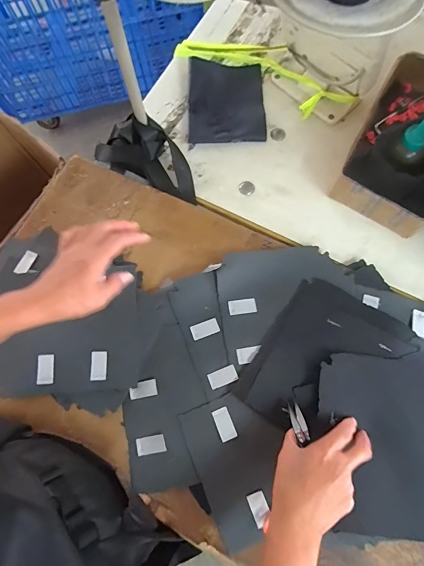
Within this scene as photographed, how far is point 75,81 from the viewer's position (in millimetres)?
1488

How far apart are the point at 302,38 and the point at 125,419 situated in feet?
2.079

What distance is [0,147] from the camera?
3.348 feet

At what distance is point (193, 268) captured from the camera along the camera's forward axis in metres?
0.512

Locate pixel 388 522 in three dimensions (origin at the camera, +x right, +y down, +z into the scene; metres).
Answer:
(0.205, 0.278, 0.407)

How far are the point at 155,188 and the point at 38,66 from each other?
1413 mm

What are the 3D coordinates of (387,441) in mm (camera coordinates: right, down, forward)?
(214, 193, 425)

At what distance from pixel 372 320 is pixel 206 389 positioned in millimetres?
235

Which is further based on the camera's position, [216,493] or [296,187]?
[296,187]

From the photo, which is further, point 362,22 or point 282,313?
point 282,313

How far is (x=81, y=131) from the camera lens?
1737 mm

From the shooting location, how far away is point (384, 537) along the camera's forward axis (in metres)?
0.407

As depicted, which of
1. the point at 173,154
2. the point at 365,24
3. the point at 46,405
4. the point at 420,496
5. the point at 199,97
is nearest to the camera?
the point at 365,24

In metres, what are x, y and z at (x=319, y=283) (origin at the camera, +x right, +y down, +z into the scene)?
(0.152, 0.000, 0.491)

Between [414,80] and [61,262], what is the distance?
635 millimetres

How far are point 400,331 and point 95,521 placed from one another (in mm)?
412

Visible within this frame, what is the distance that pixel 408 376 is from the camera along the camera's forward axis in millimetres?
437

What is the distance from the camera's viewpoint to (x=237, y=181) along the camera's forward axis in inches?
22.30

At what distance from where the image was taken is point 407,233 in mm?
506

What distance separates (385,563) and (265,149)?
58.5 cm

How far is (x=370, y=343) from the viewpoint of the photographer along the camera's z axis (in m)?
0.441

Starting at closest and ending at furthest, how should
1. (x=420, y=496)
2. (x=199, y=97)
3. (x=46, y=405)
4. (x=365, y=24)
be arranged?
(x=365, y=24) → (x=420, y=496) → (x=46, y=405) → (x=199, y=97)

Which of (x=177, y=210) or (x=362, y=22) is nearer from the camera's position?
(x=362, y=22)
